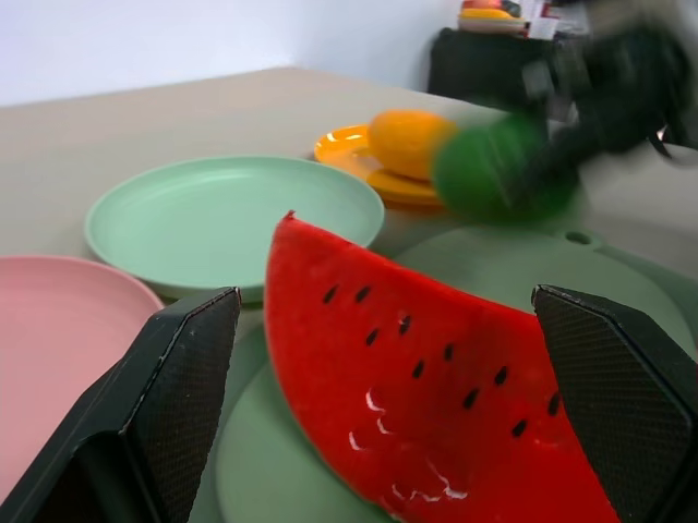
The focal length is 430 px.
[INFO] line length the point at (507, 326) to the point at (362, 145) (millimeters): 368
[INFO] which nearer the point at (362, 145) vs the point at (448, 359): point at (448, 359)
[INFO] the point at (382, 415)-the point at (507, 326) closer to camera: point at (507, 326)
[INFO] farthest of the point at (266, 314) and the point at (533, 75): point at (533, 75)
